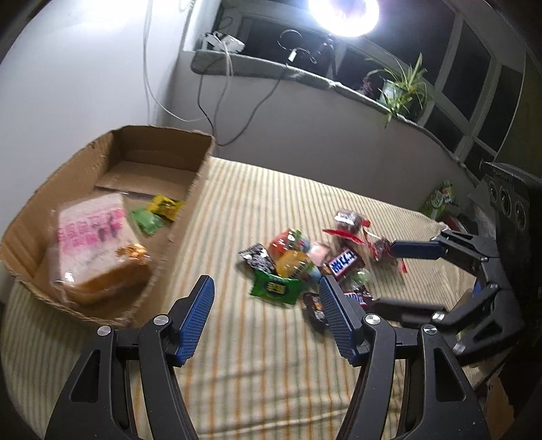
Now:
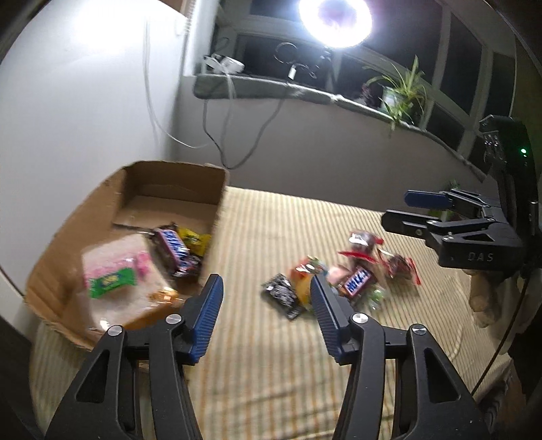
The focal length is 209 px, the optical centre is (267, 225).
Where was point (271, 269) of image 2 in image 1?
[249, 238]
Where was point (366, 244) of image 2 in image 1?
[352, 223]
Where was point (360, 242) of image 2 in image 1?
[346, 221]
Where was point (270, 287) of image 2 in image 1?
[247, 255]
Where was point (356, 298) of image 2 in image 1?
[340, 279]
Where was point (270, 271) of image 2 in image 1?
[248, 240]
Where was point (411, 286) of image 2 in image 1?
[396, 273]
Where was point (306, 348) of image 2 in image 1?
[280, 324]
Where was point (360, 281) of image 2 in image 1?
[345, 262]
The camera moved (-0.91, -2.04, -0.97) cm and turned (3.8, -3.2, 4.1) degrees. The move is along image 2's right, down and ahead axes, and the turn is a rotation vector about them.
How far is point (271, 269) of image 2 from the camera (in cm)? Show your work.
Match in image 1: (249, 238)
Lens distortion: small
With the camera's turn undone = (249, 238) rotated by (-3.8, 3.2, -4.1) degrees = (262, 253)
Parallax in y = 253 - 269 = -16 px
Pixels from centre = 253 - 225 = 28 px
Depth = (focal length * move down - pixels from centre * move ahead) / parallax = (209 * (-2.04) - 28 * (-0.97)) / (-16) = (-426.36 - (-27.16)) / (-16) = -399.2 / (-16) = 24.9 cm
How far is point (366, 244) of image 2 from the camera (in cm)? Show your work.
Match in image 1: (352, 223)
Lens distortion: too large to triangulate
Depth by eye ~ 25.9 cm
